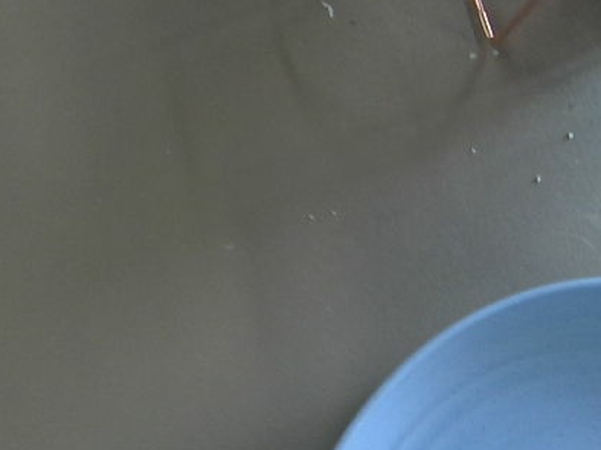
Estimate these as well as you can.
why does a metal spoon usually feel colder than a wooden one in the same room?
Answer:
metal conducts heat away from your hand faster than wood does.
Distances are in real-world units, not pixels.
How far does the spot at pixel (132, 48) sit from the spot at pixel (548, 10)?
Answer:
approximately 7in
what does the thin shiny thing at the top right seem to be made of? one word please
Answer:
metal
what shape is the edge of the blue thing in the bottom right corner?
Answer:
its visible edge is curved, like part of a circle.
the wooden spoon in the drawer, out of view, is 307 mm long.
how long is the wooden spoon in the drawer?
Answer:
307 mm
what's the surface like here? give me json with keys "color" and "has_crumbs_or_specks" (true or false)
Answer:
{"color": "grey", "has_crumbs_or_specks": true}
